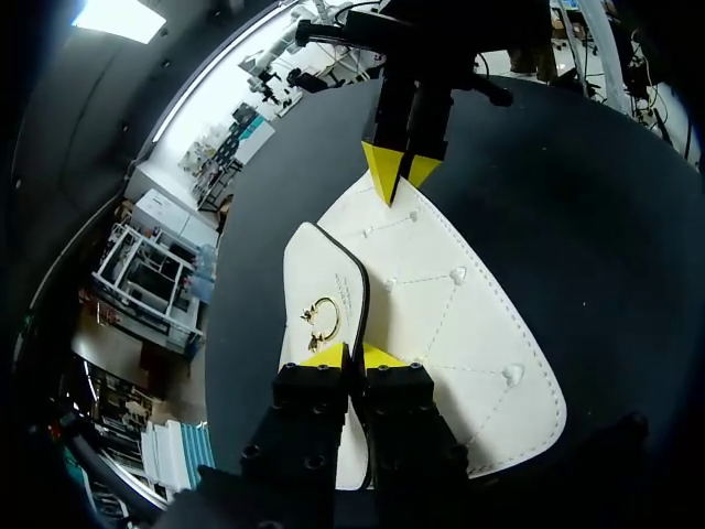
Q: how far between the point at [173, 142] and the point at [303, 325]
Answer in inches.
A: Around 243.5 in
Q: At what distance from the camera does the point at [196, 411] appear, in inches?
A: Around 80.2 in
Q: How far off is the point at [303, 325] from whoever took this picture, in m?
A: Around 0.165 m
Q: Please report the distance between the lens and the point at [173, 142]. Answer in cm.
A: Around 372.1 cm
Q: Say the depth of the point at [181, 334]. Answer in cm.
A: Around 273.3 cm
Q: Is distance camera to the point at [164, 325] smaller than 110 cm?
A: No
